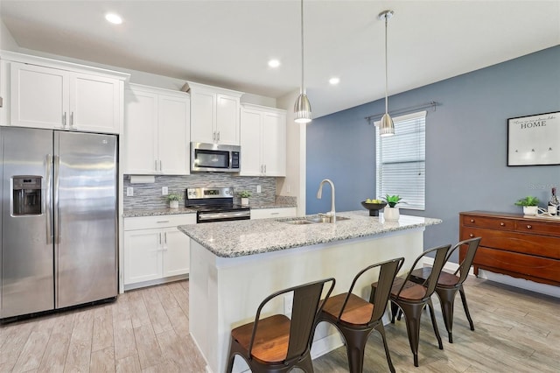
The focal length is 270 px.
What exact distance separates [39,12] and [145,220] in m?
2.15

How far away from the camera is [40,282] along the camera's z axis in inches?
101

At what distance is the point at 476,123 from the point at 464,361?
3019 mm

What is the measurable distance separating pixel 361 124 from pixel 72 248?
4.77 m

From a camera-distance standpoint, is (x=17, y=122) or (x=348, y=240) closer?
(x=348, y=240)

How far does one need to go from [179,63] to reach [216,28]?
100cm

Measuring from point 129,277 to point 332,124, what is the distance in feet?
15.4

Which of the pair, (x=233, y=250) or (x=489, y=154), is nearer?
(x=233, y=250)

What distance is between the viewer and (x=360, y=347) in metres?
1.56

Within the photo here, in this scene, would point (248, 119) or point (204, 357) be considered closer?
point (204, 357)

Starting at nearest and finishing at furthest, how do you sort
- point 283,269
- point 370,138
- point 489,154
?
point 283,269 < point 489,154 < point 370,138

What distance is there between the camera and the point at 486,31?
8.84 ft

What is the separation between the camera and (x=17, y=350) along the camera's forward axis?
6.82ft

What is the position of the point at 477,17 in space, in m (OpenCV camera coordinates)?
(1.78, -1.53, 2.47)

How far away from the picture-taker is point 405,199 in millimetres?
4566

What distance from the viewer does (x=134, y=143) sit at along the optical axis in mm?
3414

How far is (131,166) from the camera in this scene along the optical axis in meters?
3.40

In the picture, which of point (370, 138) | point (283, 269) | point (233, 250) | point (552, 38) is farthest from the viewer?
point (370, 138)

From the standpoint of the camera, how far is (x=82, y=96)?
283cm

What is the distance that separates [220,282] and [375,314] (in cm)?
92

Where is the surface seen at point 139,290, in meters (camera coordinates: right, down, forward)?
(-1.67, 1.24, 3.27)

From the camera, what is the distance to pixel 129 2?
227 centimetres

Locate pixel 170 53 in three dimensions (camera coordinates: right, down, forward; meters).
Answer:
(-1.27, -1.53, 3.17)
